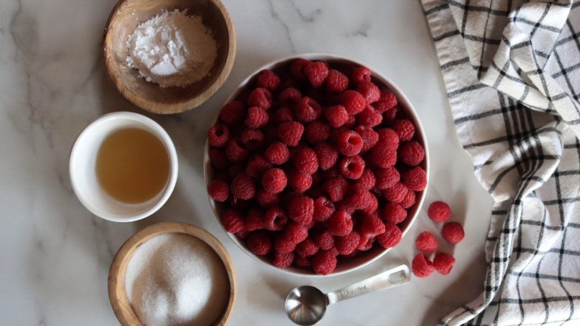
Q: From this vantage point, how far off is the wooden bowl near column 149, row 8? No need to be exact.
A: 67 centimeters
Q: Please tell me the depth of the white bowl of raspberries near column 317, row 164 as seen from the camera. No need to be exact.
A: 62 centimeters
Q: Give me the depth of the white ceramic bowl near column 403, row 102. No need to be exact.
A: 65 centimeters
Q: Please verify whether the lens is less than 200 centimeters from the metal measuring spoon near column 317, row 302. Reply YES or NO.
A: YES
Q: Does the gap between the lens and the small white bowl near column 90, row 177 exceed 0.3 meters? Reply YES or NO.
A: YES
